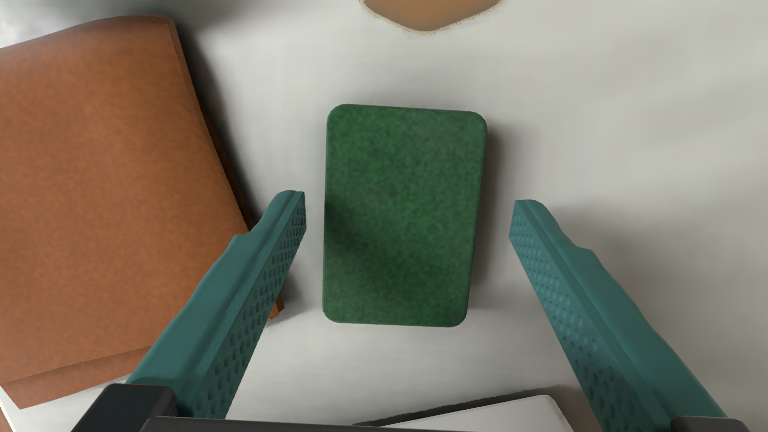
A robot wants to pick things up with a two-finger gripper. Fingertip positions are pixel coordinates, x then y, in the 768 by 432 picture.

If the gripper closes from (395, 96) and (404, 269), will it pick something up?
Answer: No

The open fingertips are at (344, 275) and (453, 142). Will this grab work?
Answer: No

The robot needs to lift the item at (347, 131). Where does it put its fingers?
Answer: [[305, 205], [488, 214]]

